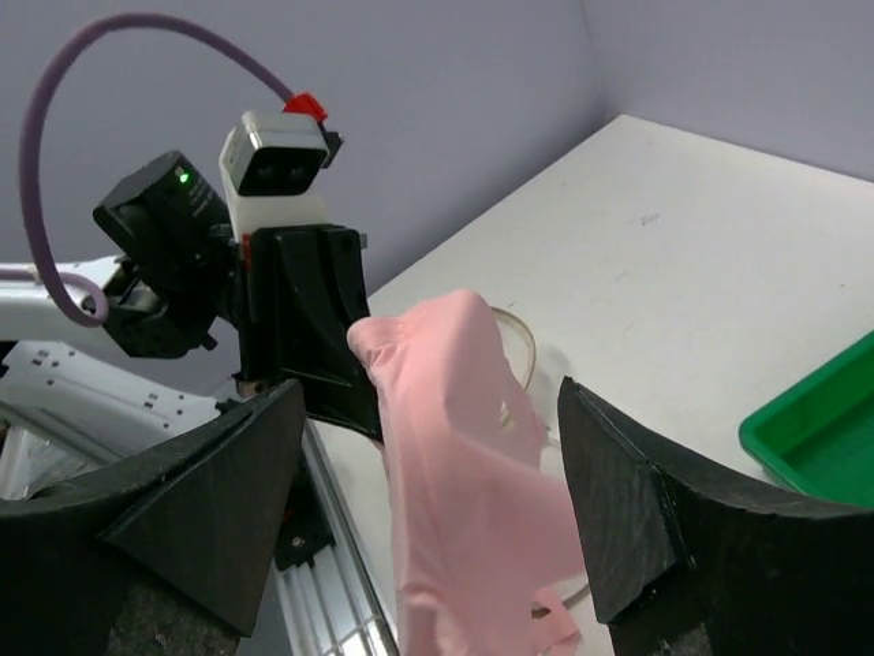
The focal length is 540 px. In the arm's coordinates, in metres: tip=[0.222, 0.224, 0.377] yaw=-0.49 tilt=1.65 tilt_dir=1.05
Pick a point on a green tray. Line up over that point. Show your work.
Green tray: at (811, 436)
Spot straight below the gripper: (518, 502)
Gap right in the image ≈ 0.167 m
Gap up in the image ≈ 0.159 m
Image right, in the arm's axes = (cos(yaw), sin(yaw)) = (cos(-0.49), sin(-0.49)) = (0.882, -0.471)
Image up, in the arm's axes = (-sin(yaw), cos(yaw)) = (0.471, 0.882)
Move = gap right * image right + gap up * image up = 0.167 * (0.882, -0.471) + 0.159 * (0.471, 0.882) = (0.222, 0.062) m
New position = tip + move = (0.222, 0.224) + (0.222, 0.062) = (0.444, 0.286) m
Distance to move = sqrt(0.222^2 + 0.062^2) = 0.230 m
Lined up before moving (within 0.02 m)? 0.230 >= 0.02, so no
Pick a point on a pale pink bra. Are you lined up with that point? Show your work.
Pale pink bra: at (484, 526)
Spot straight below the gripper: (518, 502)
Gap right in the image ≈ -0.013 m
Gap up in the image ≈ -0.007 m
Image right, in the arm's axes = (cos(yaw), sin(yaw)) = (cos(-0.49), sin(-0.49)) = (0.882, -0.471)
Image up, in the arm's axes = (-sin(yaw), cos(yaw)) = (0.471, 0.882)
Move = gap right * image right + gap up * image up = -0.013 * (0.882, -0.471) + (-0.007) * (0.471, 0.882) = (-0.015, 0.000) m
New position = tip + move = (0.222, 0.224) + (-0.015, 0.000) = (0.207, 0.224) m
Distance to move = sqrt((-0.015)^2 + 0.000^2) = 0.015 m
Lined up (within 0.02 m)? 0.015 < 0.02, so yes
